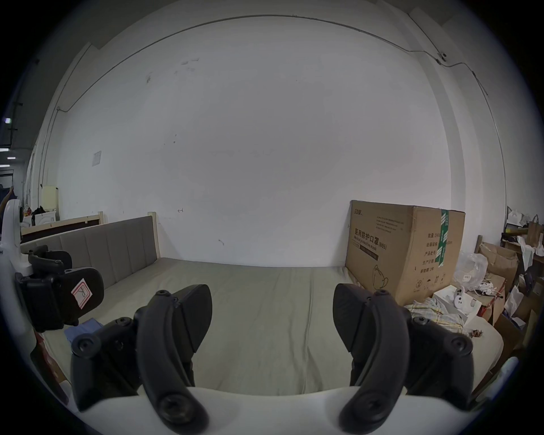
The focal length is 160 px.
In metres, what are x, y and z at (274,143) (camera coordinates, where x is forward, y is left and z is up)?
(1.028, -0.021, 0.511)

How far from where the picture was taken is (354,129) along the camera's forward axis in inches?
38.83

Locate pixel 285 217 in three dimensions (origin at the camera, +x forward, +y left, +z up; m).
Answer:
(1.084, -0.092, 0.003)

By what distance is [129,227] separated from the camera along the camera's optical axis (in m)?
0.79

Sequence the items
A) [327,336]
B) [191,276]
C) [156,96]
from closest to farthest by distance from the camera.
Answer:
1. [327,336]
2. [191,276]
3. [156,96]

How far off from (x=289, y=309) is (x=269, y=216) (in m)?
0.62

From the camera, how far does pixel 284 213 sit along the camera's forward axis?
108.1cm

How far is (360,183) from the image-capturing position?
103.6 centimetres

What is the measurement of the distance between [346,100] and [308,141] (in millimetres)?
520

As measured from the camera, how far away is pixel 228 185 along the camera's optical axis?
42.01 inches

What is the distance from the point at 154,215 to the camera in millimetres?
1077

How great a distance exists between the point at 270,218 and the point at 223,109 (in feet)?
2.94

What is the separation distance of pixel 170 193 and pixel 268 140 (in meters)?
0.83

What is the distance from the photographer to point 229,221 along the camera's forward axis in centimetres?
109.6

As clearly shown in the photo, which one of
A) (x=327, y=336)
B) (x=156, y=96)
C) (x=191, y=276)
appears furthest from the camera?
(x=156, y=96)

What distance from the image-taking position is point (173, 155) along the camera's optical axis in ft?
3.43

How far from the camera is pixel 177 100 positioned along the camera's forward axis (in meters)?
0.99

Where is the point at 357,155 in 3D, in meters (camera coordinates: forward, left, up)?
(1.011, -0.623, 0.452)

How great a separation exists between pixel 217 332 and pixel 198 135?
1229 mm

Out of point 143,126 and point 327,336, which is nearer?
point 327,336

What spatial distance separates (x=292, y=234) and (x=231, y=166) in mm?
624
